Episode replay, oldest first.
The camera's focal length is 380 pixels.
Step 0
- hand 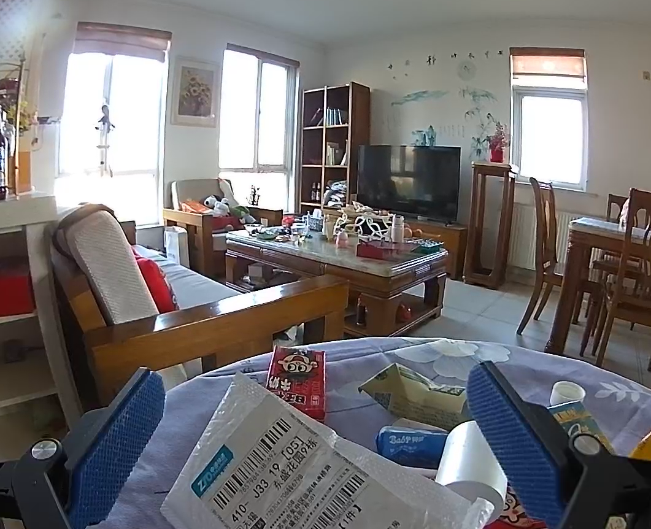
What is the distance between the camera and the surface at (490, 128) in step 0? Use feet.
10.8 ft
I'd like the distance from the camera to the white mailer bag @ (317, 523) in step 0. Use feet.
0.5 ft
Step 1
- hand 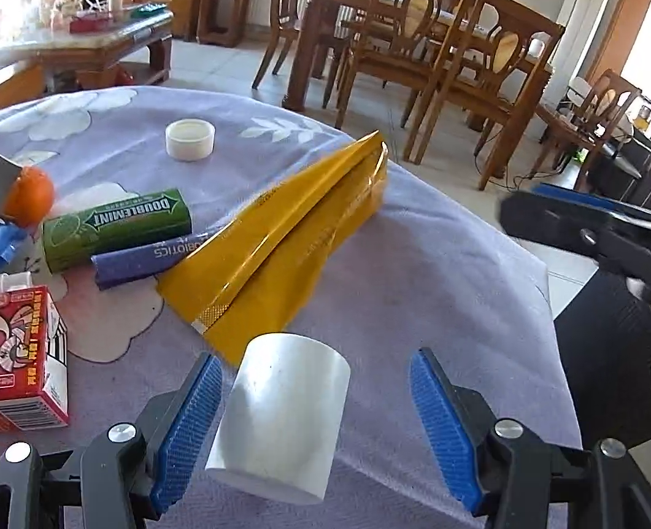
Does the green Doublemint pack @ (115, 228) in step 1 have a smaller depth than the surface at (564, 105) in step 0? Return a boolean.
true
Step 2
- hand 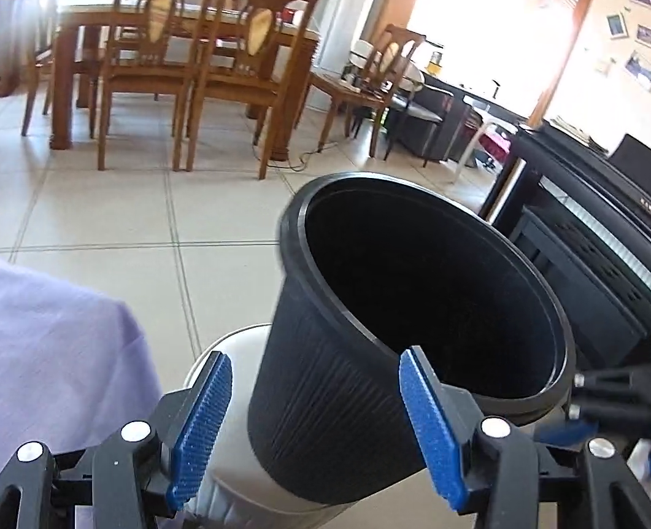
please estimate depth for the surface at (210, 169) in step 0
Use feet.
11.8 ft
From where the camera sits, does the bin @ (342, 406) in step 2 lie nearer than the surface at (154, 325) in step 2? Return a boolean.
true
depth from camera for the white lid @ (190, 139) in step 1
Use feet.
0.7 ft
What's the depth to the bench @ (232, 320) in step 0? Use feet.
3.1 ft
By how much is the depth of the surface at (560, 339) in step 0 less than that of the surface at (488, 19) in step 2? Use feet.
5.0 ft
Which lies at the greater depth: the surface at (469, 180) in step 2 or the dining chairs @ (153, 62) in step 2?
the surface at (469, 180) in step 2
